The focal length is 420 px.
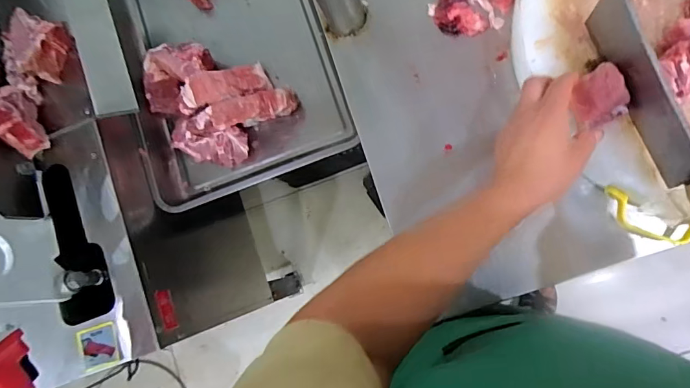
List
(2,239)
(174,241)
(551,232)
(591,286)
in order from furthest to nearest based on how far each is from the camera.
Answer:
(591,286), (174,241), (2,239), (551,232)

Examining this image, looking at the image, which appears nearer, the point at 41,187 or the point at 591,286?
the point at 41,187

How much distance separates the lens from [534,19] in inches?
18.57

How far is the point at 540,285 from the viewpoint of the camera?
0.500 metres

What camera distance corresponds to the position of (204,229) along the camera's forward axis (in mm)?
913

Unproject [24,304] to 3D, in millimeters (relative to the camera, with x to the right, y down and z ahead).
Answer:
(-432, 151, 626)

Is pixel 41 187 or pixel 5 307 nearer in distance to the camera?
pixel 5 307

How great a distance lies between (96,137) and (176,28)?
29.9 cm

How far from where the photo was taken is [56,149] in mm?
724

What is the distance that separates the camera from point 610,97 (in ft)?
1.325

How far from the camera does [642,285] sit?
1.168 metres

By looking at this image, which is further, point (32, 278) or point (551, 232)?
point (32, 278)

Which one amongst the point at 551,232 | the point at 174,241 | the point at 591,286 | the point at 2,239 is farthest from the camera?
the point at 591,286

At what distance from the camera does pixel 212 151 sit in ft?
2.588

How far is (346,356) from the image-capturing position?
0.249 metres

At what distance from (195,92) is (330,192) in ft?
2.338

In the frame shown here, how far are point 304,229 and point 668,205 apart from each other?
112.6 centimetres

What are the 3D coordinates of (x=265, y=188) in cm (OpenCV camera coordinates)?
(-25.1, -1.6, 140.5)

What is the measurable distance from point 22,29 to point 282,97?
0.394 meters

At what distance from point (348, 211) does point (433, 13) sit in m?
0.934

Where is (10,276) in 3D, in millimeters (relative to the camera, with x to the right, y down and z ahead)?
(-441, 110, 614)

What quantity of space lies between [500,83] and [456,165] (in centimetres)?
12.2

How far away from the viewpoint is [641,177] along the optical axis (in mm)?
430
